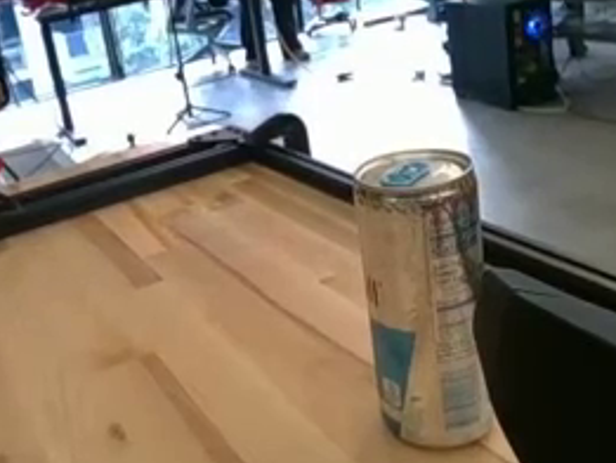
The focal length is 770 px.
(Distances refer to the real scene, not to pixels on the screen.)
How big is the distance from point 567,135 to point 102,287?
2.929 m

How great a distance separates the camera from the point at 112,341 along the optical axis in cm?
51.6

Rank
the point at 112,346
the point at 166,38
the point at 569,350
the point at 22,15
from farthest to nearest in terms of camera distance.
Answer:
the point at 166,38 > the point at 22,15 > the point at 112,346 > the point at 569,350

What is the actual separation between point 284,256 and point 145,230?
0.158m

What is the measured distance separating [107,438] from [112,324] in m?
0.130

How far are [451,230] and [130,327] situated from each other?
269 millimetres

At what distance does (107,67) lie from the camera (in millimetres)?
4025

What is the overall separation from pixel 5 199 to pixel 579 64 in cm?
392.1

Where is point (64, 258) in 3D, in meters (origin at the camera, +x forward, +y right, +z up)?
(0.656, -0.215, -0.025)

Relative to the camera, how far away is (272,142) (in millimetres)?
843

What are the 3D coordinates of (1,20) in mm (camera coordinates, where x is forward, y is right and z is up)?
(3690, -1571, 1090)

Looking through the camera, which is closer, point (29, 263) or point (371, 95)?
point (29, 263)

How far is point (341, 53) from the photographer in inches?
179.39

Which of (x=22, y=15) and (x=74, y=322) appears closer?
(x=74, y=322)

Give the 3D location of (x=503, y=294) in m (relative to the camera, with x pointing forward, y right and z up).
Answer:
(0.106, 0.024, -0.008)

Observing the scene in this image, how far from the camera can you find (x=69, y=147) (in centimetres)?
321.6

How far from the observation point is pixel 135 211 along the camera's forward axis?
2.458 ft

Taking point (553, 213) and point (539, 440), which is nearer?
point (539, 440)

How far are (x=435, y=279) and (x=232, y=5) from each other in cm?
404.7

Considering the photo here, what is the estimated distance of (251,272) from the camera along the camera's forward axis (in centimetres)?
59.0

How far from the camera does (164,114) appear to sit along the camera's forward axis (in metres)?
3.527

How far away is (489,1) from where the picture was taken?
344.1cm

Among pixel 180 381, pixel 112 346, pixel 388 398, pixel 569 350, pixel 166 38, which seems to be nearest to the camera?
pixel 569 350
